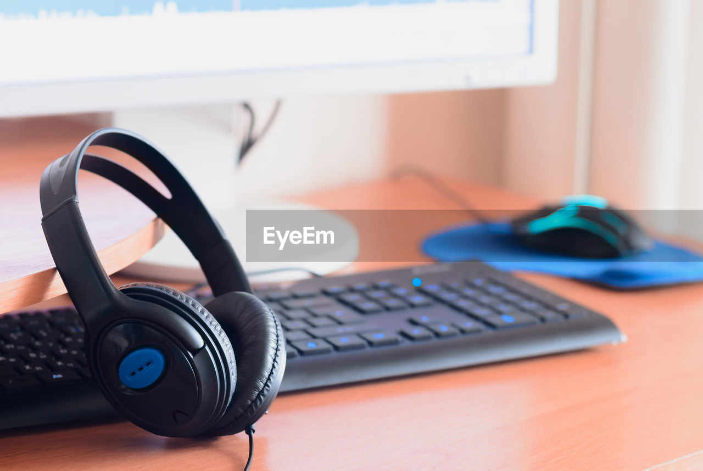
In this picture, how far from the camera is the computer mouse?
~1023 millimetres.
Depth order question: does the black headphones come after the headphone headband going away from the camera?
No.
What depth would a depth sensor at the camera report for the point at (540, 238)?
~1054 millimetres.
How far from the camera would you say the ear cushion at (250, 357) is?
~619 millimetres.
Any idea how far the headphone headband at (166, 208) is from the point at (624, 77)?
~673 millimetres.
